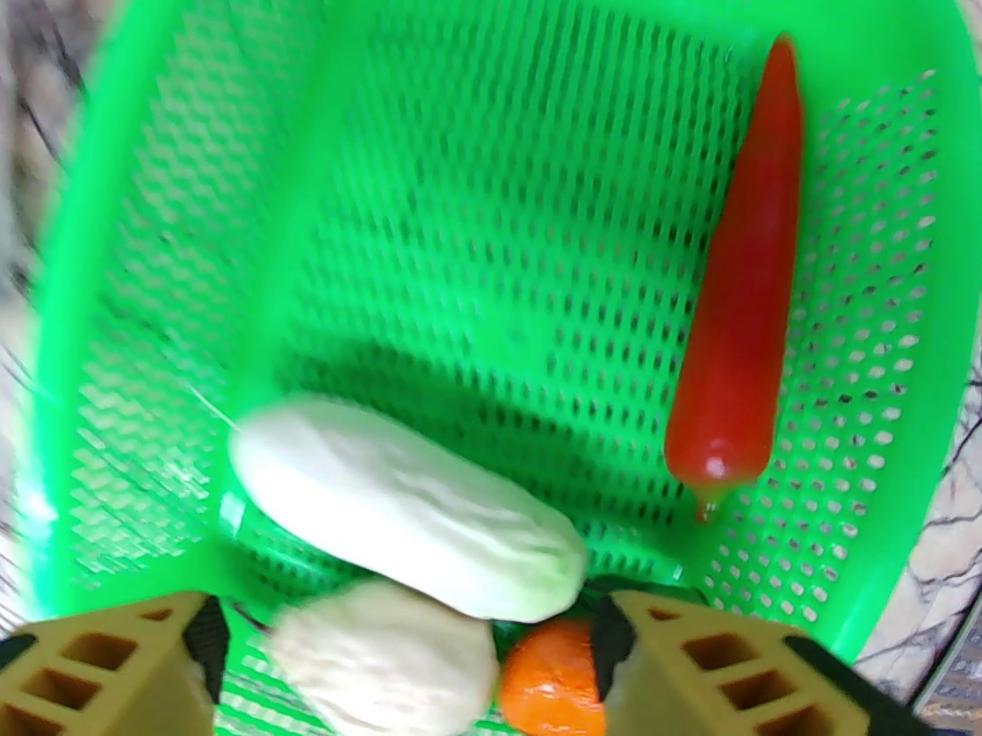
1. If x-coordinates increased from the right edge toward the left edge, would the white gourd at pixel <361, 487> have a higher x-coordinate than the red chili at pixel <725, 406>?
Yes.
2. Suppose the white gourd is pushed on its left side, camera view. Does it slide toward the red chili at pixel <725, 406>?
Yes.
